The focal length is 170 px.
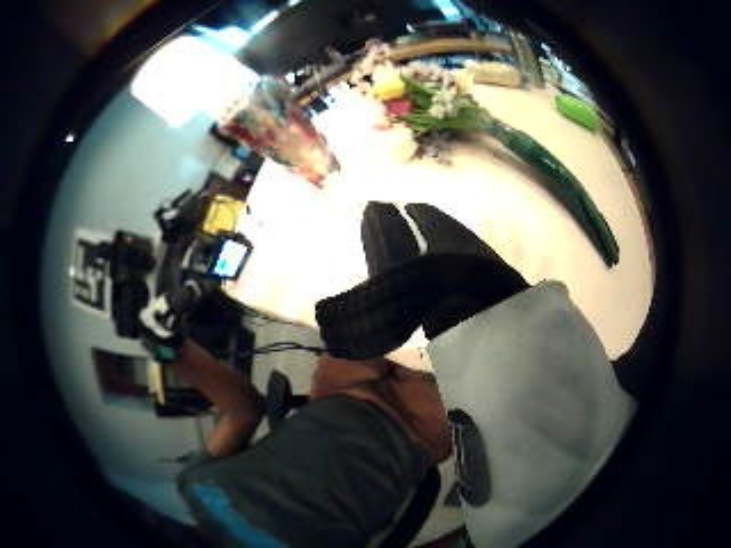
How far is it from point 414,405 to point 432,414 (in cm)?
4.5

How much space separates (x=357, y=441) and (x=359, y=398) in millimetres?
114

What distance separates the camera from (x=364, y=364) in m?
0.442

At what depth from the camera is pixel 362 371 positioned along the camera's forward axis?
0.433 m

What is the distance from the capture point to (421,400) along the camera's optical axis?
320mm

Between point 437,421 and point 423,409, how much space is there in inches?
1.50

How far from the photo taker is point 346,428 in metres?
0.258

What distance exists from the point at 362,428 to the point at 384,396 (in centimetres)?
10.4

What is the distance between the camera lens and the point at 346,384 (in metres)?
0.412

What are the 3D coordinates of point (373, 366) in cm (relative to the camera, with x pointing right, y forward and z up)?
(5.3, 43.8, -21.2)

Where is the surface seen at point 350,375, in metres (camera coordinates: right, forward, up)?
(-0.007, 0.429, -0.234)

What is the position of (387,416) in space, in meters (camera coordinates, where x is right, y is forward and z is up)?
(0.066, 0.293, -0.257)

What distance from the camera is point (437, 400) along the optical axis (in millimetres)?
303

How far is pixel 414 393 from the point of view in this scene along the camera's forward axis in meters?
0.341

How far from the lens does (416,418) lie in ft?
0.958

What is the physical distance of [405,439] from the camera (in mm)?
251

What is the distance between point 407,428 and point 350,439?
0.389 ft
